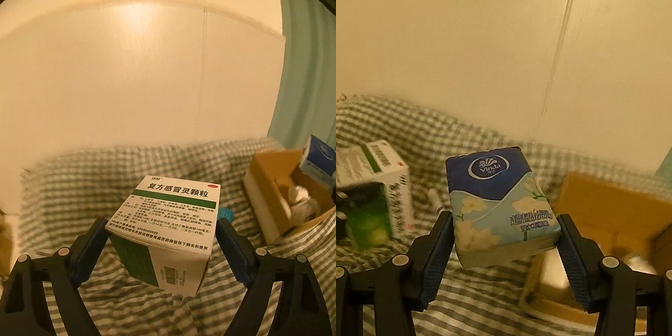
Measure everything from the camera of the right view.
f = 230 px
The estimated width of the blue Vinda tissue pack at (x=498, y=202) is 4.7 cm.
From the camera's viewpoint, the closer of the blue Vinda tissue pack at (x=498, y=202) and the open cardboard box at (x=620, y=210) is the blue Vinda tissue pack.
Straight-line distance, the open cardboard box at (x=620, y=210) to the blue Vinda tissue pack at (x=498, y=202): 26.3 cm.
